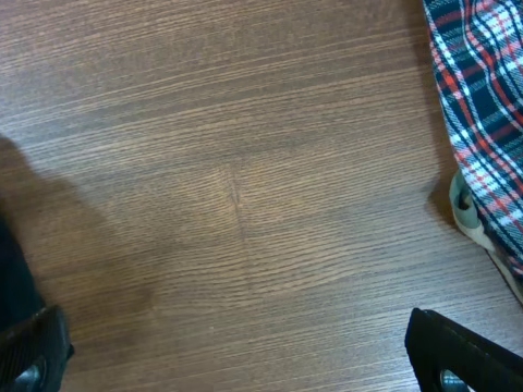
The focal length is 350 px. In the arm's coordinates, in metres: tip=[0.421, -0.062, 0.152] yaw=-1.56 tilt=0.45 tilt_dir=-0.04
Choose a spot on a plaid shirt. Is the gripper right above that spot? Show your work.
Plaid shirt: pixel (513, 47)
Going straight down, the gripper lands at: (240, 249)
Error right in the picture ≈ 0.189 m
Error up in the picture ≈ 0.143 m
Picture right, in the arm's axes = (cos(yaw), sin(yaw)) = (cos(-1.56), sin(-1.56)) = (0.011, -1.000)
Picture up, in the arm's axes = (-sin(yaw), cos(yaw)) = (1.000, 0.011)
Move = error right * picture right + error up * picture up = 0.189 * (0.011, -1.000) + 0.143 * (1.000, 0.011) = (0.145, -0.187) m
New position = tip + move = (0.421, -0.062) + (0.145, -0.187) = (0.566, -0.249) m
Distance to move = sqrt(0.145^2 + (-0.187)^2) = 0.237 m
Lined up (within 0.02 m)? 0.237 >= 0.02, so no
